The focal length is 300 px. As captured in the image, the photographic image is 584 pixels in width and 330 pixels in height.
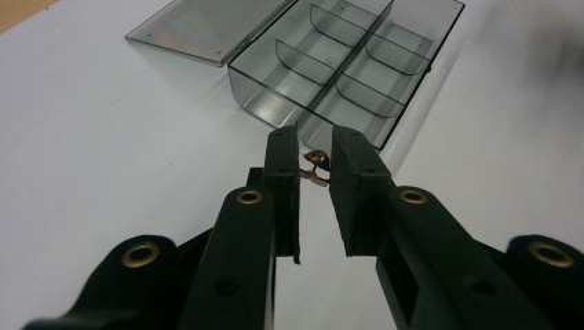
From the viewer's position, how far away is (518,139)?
256 millimetres

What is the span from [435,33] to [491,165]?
0.142 metres

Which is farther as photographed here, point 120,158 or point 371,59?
point 371,59

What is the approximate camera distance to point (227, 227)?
0.220 feet

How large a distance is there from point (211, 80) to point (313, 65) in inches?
3.58

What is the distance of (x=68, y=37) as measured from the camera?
10.94 inches

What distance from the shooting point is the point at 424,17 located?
0.287 m

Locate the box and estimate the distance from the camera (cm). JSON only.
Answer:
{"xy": [263, 96], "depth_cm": 21.8}

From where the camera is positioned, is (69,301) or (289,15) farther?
(289,15)

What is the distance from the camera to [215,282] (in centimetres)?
5.3

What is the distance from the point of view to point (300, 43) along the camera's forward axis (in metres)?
0.288

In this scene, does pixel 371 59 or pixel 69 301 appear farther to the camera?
pixel 371 59

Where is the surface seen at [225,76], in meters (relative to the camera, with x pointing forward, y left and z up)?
(0.268, 0.060, 0.080)

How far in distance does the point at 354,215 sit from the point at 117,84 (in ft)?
0.835

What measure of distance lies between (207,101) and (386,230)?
21.2cm

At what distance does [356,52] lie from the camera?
0.273 metres

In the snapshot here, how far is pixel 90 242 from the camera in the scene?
0.198 m

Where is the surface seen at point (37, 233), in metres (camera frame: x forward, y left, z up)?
(0.199, 0.170, -0.045)
